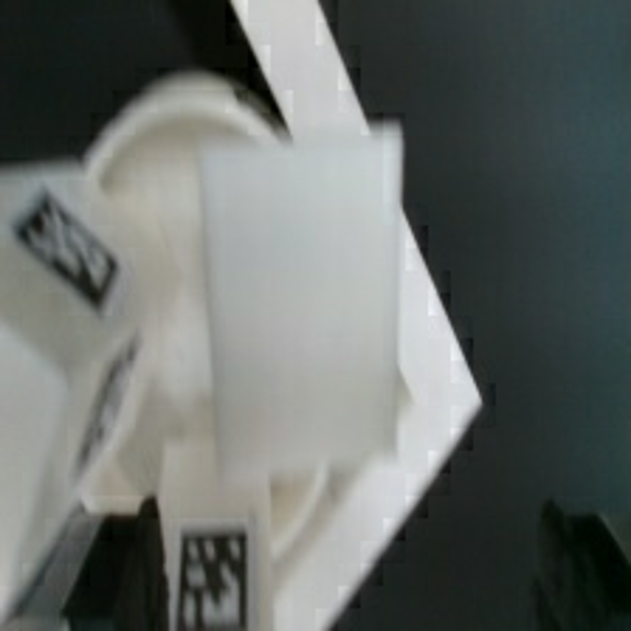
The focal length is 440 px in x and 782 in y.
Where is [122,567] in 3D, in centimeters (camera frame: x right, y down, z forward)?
(-3.1, 2.3, 6.9)

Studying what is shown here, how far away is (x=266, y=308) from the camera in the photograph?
80mm

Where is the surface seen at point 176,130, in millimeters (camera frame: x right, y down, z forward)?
(-49, -34, 150)

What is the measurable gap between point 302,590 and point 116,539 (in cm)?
11.5

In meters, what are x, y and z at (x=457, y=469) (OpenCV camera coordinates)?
(0.066, 0.043, 0.213)

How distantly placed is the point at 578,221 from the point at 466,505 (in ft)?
0.29

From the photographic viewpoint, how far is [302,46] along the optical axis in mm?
137

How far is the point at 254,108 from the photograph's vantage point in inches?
5.94

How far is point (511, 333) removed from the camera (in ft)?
0.67

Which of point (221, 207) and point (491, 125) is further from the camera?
point (491, 125)

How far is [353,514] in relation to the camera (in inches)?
6.85

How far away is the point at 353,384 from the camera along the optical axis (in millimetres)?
85

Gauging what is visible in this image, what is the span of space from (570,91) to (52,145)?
202mm

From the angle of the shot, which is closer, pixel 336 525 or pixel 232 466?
pixel 232 466

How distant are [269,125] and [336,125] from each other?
2.3 centimetres

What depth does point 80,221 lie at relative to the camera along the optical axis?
11.9 cm

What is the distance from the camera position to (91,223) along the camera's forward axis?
0.12 meters

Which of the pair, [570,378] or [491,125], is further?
[570,378]

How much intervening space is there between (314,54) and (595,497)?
0.644ft

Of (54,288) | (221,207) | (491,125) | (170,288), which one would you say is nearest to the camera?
(221,207)

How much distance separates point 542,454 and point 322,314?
0.18m

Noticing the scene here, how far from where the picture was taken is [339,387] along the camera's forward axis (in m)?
0.09

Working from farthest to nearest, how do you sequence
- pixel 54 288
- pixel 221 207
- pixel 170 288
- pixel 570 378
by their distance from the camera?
pixel 570 378 > pixel 170 288 > pixel 54 288 > pixel 221 207
